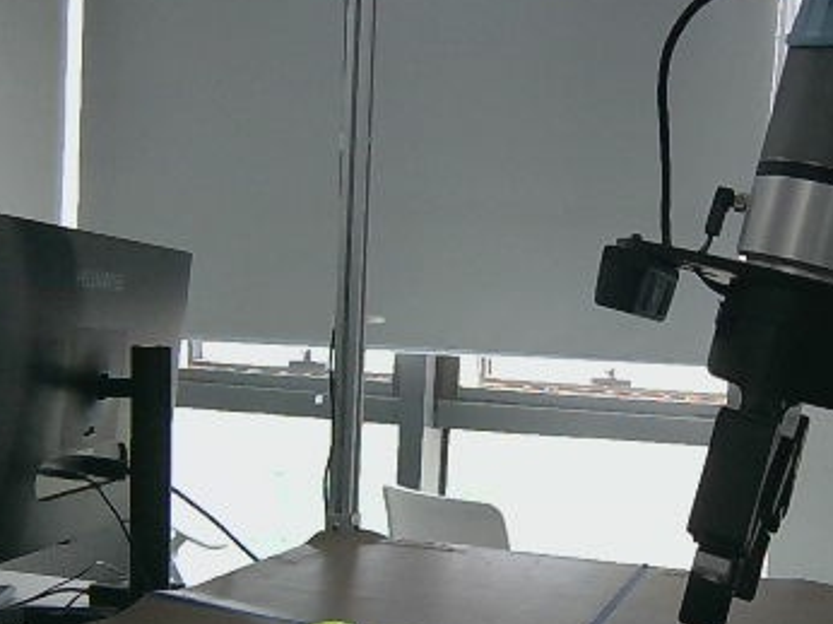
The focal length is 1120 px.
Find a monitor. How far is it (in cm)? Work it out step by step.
Position in the image: (44, 326)
Opposite edges: (27, 560), (61, 227)
Span in the image = sqrt((61 - 27)^2 + (560 - 227)^2) = 335 px
True span ≈ 32.2 cm
Depth = focal length * true span / span in the image = 1120 * 32.2 / 335 = 107.7 cm
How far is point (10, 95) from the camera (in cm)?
264.6
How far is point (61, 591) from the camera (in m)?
1.368
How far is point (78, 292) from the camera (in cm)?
111.7
